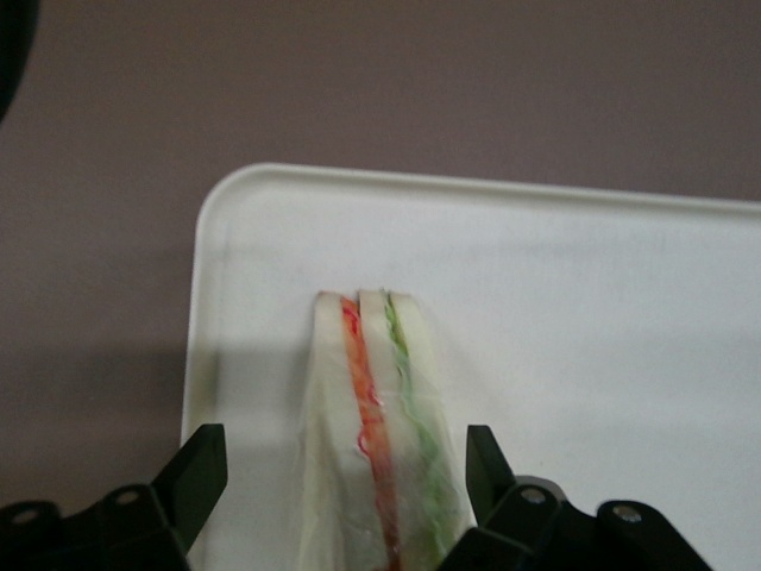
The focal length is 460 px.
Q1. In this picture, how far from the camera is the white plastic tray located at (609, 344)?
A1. 23.4 cm.

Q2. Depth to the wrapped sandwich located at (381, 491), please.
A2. 15.3 cm.

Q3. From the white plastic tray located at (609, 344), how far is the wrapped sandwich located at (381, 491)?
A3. 14.7 cm.

